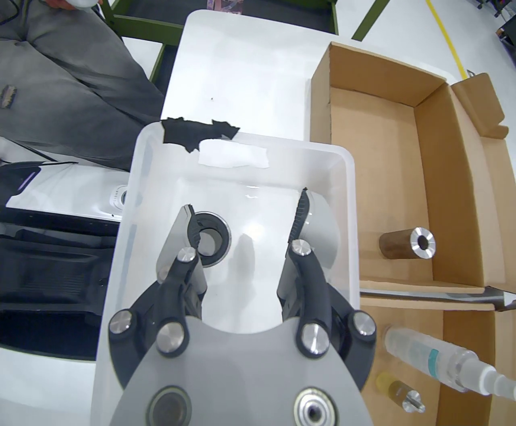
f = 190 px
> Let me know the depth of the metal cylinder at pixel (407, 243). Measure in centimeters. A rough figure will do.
22 cm
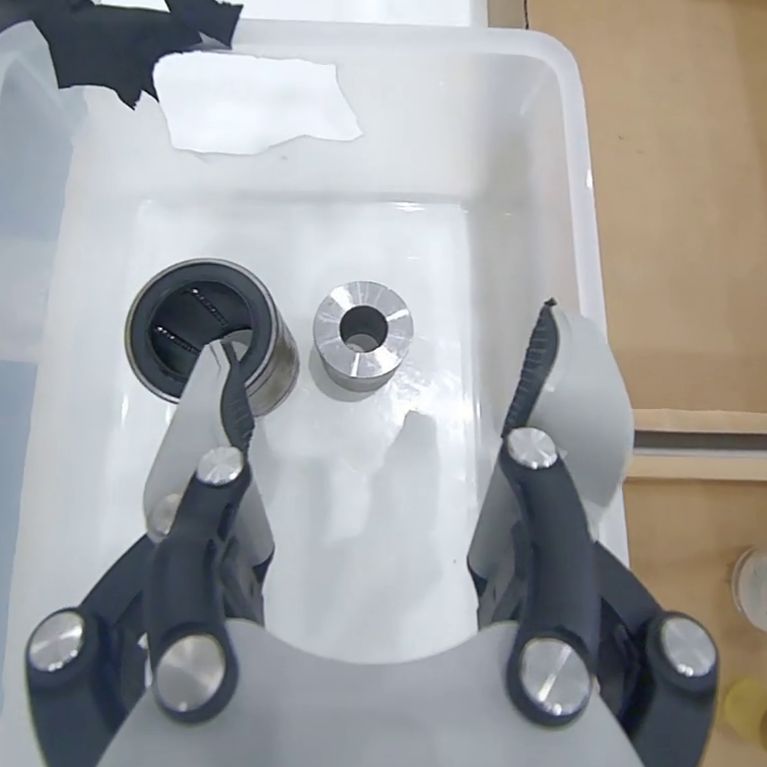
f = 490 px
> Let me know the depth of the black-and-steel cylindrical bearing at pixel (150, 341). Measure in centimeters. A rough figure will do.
16 cm
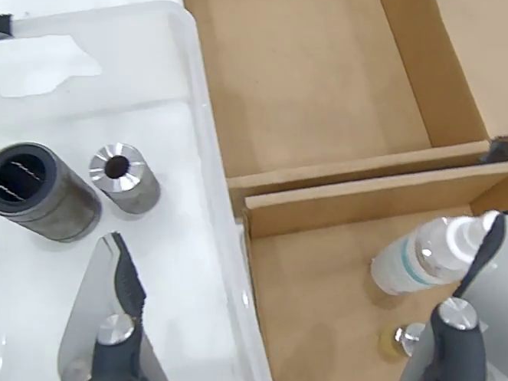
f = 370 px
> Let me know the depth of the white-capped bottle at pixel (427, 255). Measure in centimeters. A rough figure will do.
22 cm
